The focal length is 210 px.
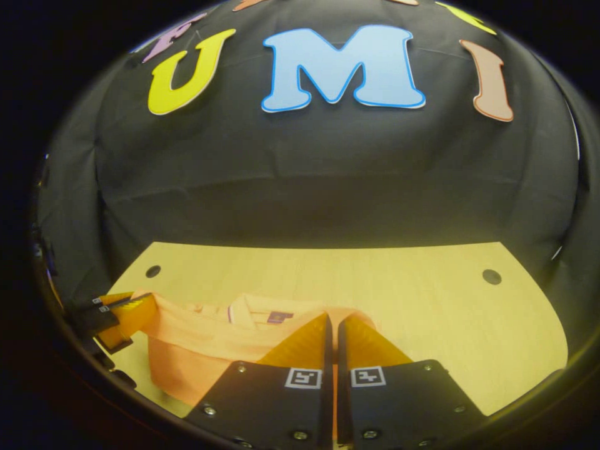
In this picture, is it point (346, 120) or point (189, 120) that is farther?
point (189, 120)

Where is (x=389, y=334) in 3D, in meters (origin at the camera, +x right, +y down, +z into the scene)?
(0.129, 0.191, 0.241)

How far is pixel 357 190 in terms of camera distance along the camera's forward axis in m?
0.42

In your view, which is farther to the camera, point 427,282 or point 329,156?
point 329,156

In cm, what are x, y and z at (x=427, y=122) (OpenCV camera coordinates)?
(25.8, -25.5, 30.9)

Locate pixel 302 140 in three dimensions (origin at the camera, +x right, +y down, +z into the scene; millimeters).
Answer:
(-1, -203, 393)

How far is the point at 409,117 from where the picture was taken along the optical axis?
317 mm

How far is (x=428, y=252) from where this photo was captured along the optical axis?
1.287 feet

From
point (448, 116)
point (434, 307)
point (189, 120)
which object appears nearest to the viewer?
point (434, 307)

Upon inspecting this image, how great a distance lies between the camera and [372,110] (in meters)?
0.33

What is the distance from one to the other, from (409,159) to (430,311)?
13.76 inches

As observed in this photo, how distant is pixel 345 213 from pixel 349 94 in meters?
0.31

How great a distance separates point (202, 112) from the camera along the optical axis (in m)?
0.39

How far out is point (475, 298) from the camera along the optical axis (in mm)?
244

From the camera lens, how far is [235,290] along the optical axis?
0.37m

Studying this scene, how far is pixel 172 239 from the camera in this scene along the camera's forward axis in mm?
583

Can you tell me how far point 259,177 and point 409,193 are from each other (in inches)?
13.62

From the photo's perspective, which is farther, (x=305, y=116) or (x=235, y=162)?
(x=235, y=162)

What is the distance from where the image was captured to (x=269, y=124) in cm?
38.7

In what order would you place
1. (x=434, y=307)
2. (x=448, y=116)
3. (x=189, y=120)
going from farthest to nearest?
(x=189, y=120) → (x=448, y=116) → (x=434, y=307)

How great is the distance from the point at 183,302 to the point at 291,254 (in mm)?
277

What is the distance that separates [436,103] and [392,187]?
0.26m

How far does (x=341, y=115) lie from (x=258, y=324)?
18.41 inches
